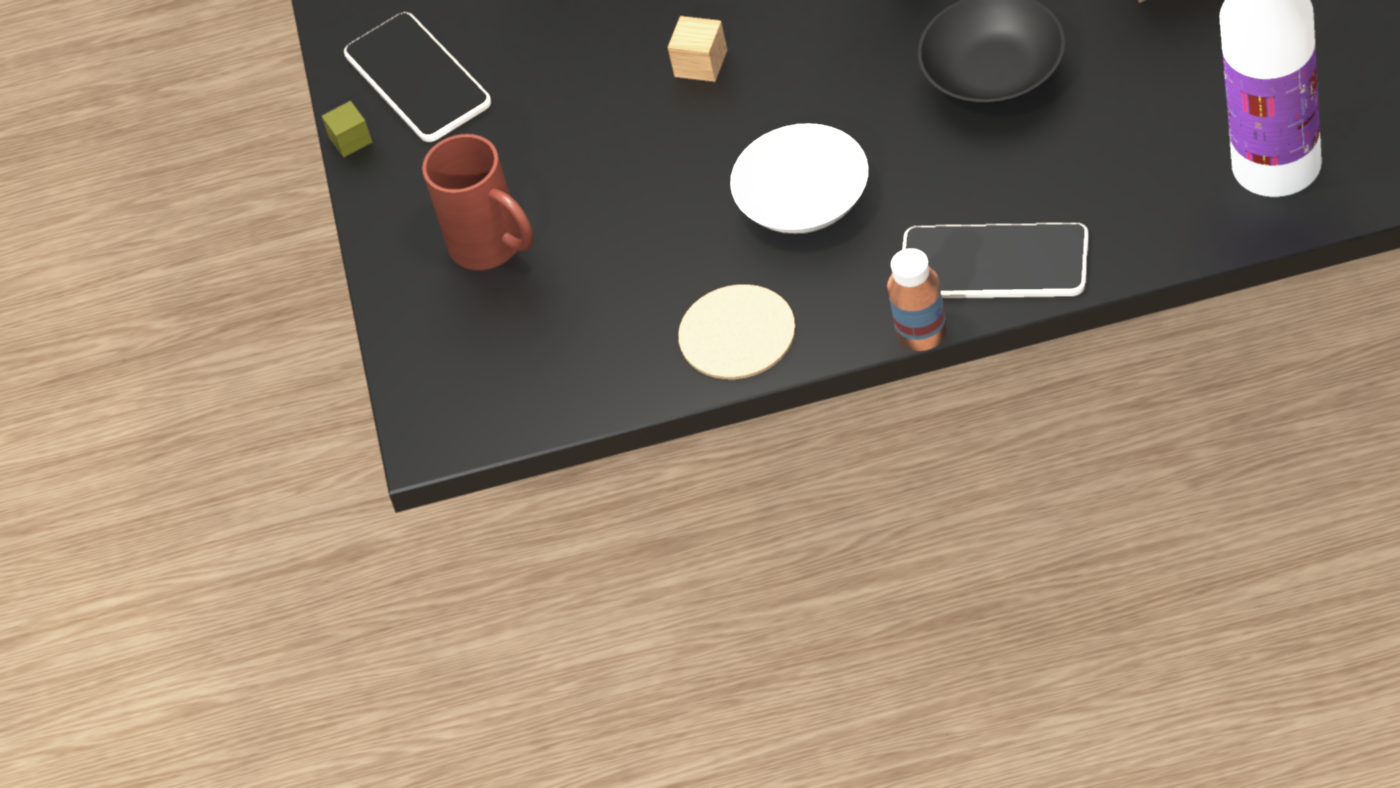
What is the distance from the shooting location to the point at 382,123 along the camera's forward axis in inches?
142.11

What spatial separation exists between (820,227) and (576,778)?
2.576 ft

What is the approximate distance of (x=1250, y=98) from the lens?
330.1 cm

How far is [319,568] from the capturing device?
416.7cm

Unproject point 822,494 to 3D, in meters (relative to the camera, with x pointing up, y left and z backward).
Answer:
(-0.104, -0.127, -4.122)

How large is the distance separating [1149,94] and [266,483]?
1.20 m

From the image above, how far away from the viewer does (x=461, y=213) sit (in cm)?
342.3

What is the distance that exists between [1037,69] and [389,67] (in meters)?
0.60

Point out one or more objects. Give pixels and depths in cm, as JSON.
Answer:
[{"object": "block", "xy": [697, 48], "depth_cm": 355.1}, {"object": "phone", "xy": [1004, 258], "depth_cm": 338.6}]

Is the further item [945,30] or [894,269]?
[945,30]

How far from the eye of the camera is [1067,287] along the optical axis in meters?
3.36

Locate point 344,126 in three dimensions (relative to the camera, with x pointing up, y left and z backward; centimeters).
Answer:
(24.0, 31.9, -357.3)

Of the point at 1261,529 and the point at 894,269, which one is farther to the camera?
the point at 1261,529

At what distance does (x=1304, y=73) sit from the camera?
3.29 m

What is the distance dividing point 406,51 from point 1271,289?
1.05 meters

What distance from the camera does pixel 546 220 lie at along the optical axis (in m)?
3.51

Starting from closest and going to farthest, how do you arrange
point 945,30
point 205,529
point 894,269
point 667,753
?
point 894,269
point 945,30
point 667,753
point 205,529

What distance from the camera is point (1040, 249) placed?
3386 mm
